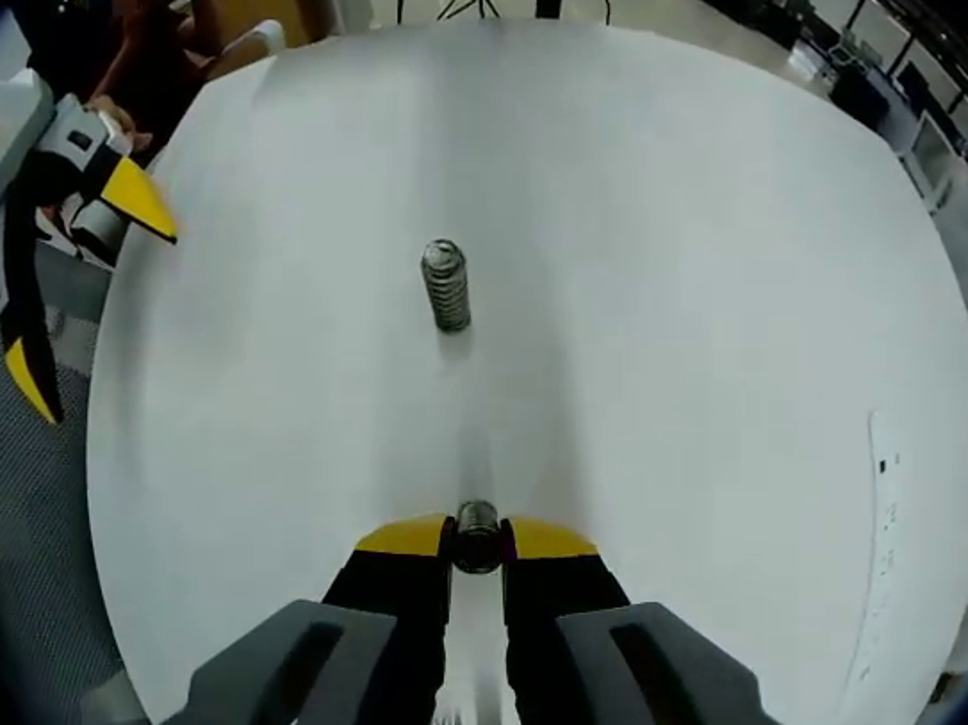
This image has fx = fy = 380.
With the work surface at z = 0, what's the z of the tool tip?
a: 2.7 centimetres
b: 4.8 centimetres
a

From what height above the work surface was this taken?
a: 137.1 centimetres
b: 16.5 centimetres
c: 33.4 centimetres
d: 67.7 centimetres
b

